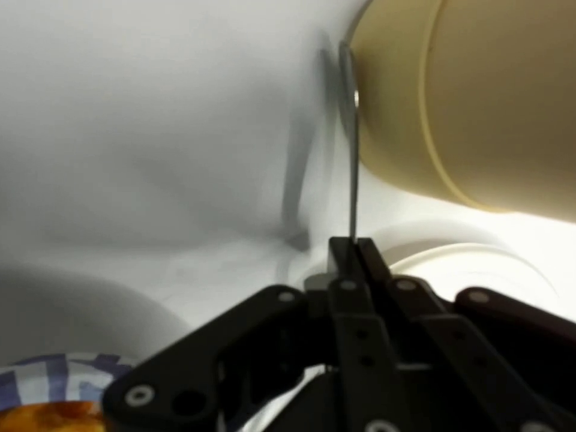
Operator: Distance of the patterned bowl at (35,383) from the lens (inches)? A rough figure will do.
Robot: 4 in
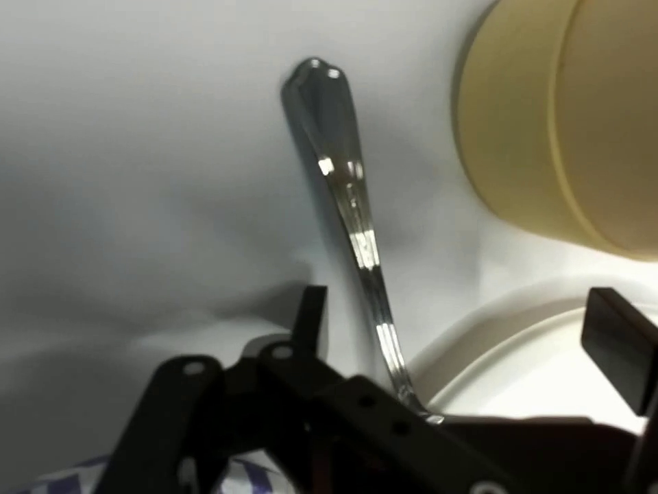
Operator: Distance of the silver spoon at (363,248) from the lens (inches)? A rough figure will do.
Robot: 7 in
